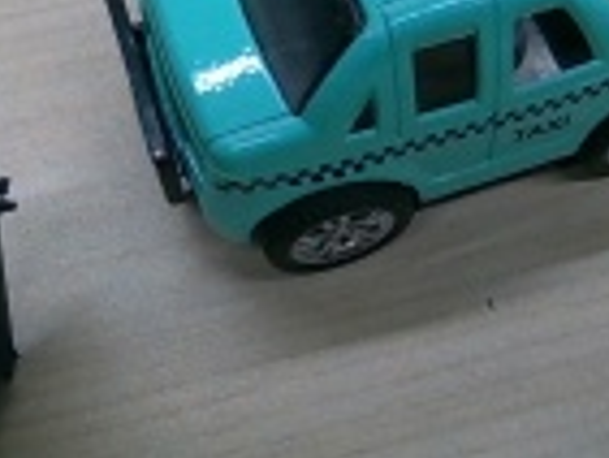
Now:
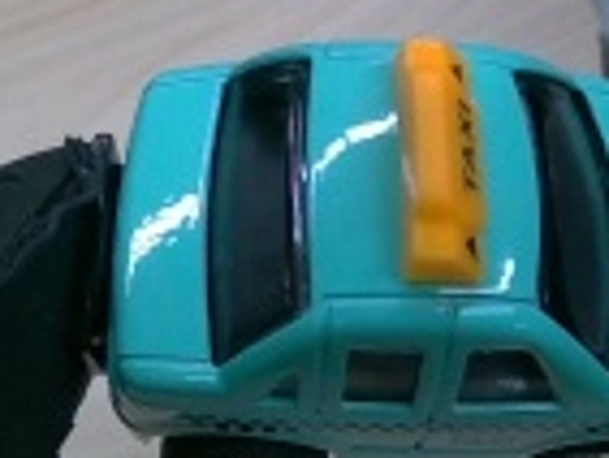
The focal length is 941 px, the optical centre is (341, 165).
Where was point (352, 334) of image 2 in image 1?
moved
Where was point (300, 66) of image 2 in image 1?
on the gripper
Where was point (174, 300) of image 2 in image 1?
moved
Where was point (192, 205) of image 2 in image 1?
moved
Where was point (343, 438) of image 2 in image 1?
on the gripper
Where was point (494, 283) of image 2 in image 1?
moved
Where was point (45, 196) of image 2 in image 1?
on the gripper
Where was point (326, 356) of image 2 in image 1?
moved
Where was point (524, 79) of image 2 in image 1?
on the gripper
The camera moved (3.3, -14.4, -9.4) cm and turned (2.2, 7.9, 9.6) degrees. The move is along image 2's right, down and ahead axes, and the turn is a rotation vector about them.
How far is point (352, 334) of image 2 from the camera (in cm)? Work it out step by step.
Match in image 1: it moved, so can't triangulate
Estimated depth ~ 7.4 cm
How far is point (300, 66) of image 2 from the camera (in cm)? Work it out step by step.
Match in image 1: it moves with the camera, so can't triangulate
Estimated depth ~ 8.7 cm
